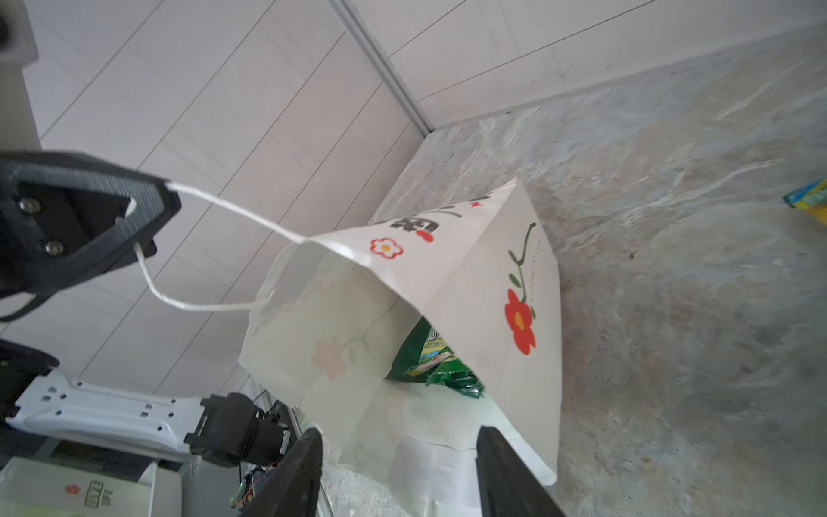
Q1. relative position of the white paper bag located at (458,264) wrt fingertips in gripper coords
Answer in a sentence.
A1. My fingers reach the white paper bag located at (458,264) once I move 3.6 cm to the right, 1.9 cm up and 8.9 cm forward.

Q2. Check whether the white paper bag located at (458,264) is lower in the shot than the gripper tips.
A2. No.

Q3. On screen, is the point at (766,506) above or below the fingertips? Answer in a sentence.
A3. In the image, the point at (766,506) is below the fingertips.

